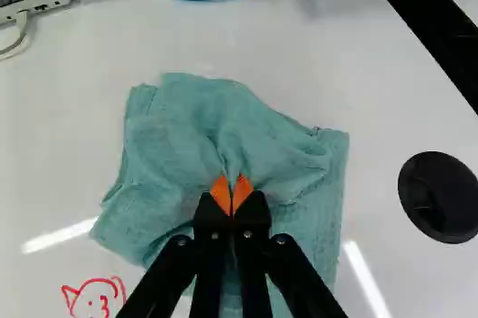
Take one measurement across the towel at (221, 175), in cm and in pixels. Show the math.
Real size ≈ 19.8 cm
Edges: (120, 164), (342, 190)
Size in the image = √((342 − 120)² + (190 − 164)²) = 224 px
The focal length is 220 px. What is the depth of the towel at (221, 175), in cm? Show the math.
Distance from the camera = focal length × real size ÷ size in the image = 220 × 19.8 ÷ 224 = 19.4 cm
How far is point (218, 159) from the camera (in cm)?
18.3
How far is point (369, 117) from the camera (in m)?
0.237
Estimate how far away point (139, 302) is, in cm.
9.2
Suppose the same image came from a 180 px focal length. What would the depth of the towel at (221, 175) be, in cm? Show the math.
Distance from the camera = focal length × real size ÷ size in the image = 180 × 19.8 ÷ 224 = 15.9 cm
